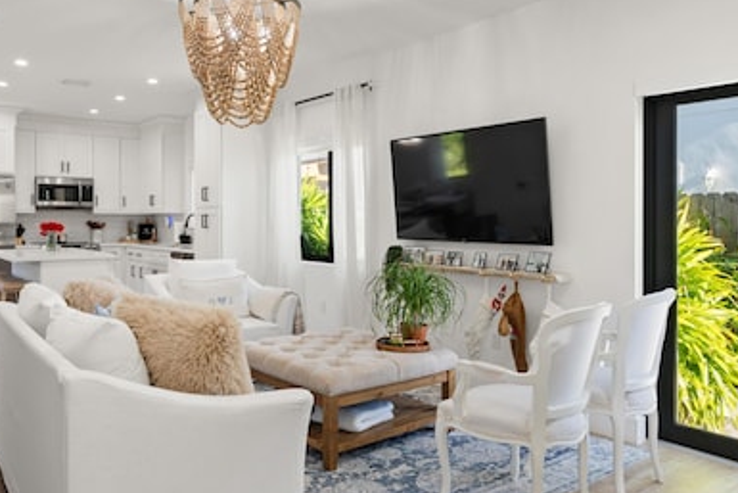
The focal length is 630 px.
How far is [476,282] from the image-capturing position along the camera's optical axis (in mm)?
4751

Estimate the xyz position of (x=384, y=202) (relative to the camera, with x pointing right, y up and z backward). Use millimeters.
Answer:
(117, 378, -5370)

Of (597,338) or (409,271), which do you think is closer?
(597,338)

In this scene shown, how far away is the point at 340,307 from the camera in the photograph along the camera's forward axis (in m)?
5.74

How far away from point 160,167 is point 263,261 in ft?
8.97

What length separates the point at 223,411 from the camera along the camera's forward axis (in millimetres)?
2076

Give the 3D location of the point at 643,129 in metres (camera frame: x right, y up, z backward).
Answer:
(1.59, 0.69, -3.82)

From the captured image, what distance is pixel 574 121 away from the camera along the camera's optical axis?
13.3 feet

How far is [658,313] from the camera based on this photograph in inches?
124

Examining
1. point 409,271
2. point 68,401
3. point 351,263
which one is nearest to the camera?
point 68,401

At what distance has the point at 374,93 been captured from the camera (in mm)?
5404

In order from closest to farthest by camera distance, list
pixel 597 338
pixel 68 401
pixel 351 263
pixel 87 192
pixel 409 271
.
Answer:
pixel 68 401, pixel 597 338, pixel 409 271, pixel 351 263, pixel 87 192

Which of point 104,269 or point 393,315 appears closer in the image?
point 393,315

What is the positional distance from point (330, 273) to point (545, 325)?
3.63 meters

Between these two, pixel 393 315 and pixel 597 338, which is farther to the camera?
pixel 393 315

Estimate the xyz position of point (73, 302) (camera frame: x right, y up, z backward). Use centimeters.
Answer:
(-141, -27, -288)

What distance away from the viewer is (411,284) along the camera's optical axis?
357 cm

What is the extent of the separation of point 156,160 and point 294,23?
5.78 meters

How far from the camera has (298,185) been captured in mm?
6263

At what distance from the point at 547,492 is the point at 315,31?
138 inches

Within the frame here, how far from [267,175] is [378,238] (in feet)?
6.16

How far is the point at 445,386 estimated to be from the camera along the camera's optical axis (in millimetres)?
3694

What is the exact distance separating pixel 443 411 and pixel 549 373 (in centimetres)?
54
